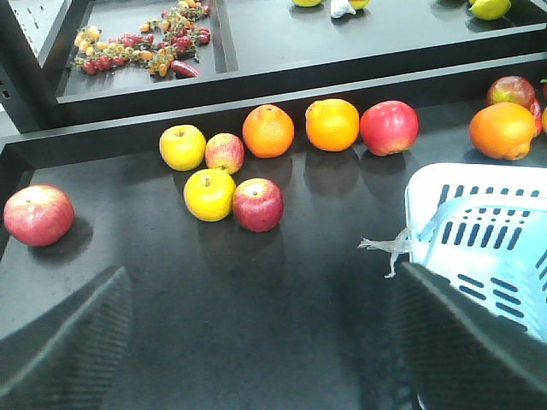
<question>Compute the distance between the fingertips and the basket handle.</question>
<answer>The fingertips are 30.6 centimeters from the basket handle.</answer>
